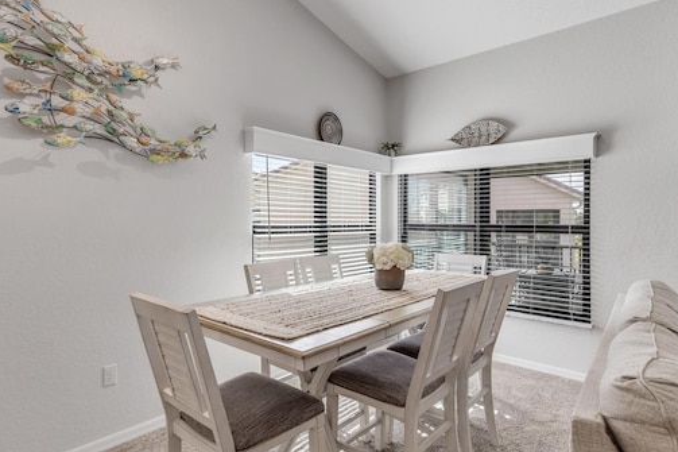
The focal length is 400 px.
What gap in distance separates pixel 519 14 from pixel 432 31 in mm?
690

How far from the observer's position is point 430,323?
1533 millimetres

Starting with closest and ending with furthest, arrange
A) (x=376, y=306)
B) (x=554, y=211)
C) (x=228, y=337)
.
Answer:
1. (x=228, y=337)
2. (x=376, y=306)
3. (x=554, y=211)

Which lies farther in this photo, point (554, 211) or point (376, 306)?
point (554, 211)

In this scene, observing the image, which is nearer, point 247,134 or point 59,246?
point 59,246

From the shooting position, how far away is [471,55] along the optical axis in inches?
150

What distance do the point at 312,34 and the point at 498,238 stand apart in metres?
2.45

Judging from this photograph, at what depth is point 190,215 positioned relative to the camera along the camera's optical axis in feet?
8.71

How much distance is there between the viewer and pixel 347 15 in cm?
349

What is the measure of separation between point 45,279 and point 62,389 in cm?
59

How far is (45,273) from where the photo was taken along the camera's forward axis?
2.02 metres

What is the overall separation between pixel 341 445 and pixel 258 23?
9.51 feet

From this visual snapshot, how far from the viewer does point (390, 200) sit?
441cm

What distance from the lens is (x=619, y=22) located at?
307cm

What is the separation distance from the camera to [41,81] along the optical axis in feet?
6.47

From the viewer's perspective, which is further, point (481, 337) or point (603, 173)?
point (603, 173)

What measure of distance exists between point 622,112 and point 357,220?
7.58 ft

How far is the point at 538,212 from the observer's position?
11.4ft

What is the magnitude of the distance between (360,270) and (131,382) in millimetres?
2279

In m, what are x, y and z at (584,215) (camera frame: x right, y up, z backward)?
(1.93, 0.09, -3.27)

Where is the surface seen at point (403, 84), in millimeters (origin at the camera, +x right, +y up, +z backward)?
(681, 1507, -4314)

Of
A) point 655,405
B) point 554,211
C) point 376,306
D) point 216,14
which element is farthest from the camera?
point 554,211

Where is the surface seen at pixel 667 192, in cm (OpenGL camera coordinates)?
(227, 23, -289)
